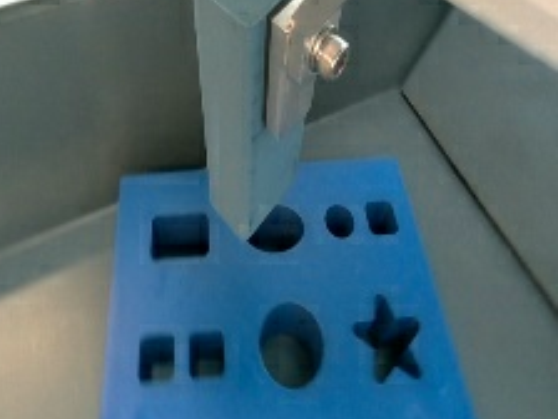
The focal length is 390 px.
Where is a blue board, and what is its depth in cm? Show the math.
Location: (315, 347)
Endpoints: (110, 321), (442, 321)
Apparent size = 442 - 110 = 332 px
Physical size ≈ 22.4 cm
Depth = focal length · physical size / apparent size = 390 · 22.4 / 332 = 26.3 cm
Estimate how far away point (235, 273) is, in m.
0.277
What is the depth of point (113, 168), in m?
0.345
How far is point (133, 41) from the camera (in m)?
0.304
